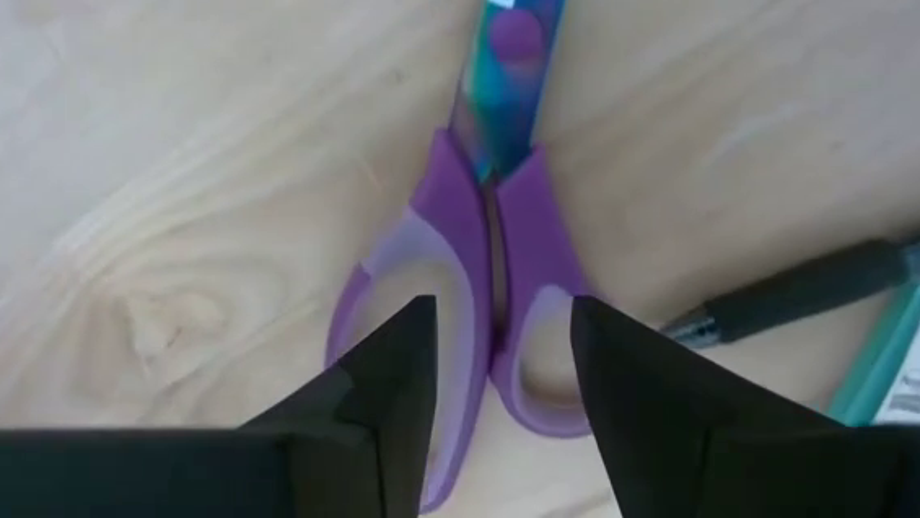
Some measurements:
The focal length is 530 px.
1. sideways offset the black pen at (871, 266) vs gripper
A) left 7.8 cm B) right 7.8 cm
B
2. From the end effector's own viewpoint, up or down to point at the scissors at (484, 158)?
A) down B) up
B
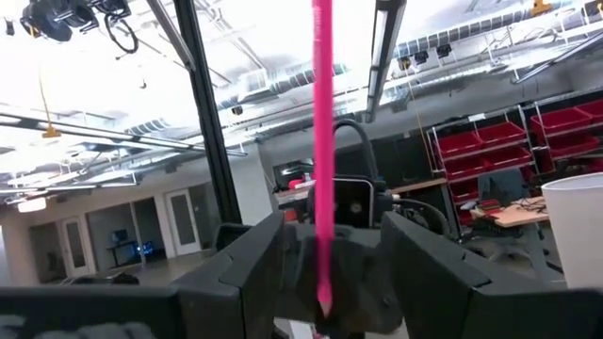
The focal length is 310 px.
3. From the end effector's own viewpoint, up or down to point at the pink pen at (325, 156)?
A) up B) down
A
